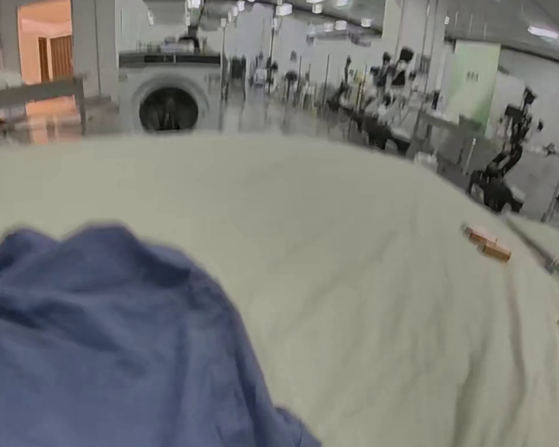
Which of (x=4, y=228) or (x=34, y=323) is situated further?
(x=4, y=228)

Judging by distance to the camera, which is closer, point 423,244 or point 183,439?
point 183,439

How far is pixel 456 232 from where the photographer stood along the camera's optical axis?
55.8 centimetres

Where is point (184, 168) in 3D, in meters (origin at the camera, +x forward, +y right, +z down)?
(0.555, -0.159, -0.099)

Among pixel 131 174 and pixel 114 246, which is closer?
pixel 114 246

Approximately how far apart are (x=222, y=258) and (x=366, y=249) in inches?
7.19

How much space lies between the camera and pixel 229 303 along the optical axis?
0.25 meters

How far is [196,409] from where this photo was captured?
0.564 feet

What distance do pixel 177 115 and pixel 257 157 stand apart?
4.822 feet

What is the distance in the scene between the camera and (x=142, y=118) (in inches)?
72.64

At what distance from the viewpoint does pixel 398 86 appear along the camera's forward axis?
4.51 meters

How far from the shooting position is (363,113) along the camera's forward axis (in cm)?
552.9

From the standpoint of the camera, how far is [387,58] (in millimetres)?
5368

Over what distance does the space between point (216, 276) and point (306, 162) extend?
0.46 m

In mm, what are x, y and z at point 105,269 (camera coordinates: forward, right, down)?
(234, -137, 32)

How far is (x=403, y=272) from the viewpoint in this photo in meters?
0.38

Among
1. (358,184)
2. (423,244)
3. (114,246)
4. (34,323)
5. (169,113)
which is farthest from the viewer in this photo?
(169,113)

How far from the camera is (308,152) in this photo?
0.80 metres

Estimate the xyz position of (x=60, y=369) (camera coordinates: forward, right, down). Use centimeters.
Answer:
(16.9, -14.5, 9.3)

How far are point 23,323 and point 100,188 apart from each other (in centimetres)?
29.3

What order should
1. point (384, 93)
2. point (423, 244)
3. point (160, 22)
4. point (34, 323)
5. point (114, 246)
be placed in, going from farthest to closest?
point (160, 22)
point (384, 93)
point (423, 244)
point (114, 246)
point (34, 323)

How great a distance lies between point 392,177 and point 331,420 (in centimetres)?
66.8

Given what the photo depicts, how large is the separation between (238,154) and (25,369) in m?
0.58
